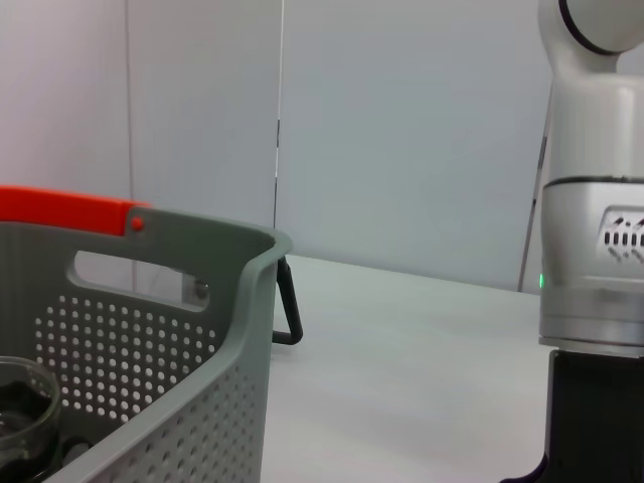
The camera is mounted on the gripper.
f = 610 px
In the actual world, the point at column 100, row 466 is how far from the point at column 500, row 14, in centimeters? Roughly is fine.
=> 78 centimeters.
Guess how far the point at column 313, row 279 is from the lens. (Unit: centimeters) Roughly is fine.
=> 87 centimeters.
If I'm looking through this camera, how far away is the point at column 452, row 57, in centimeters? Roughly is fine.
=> 85 centimeters.
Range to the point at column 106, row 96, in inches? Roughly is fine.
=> 22 inches.
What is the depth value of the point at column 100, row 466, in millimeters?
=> 202 millimeters.
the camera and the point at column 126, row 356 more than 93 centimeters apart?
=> No.
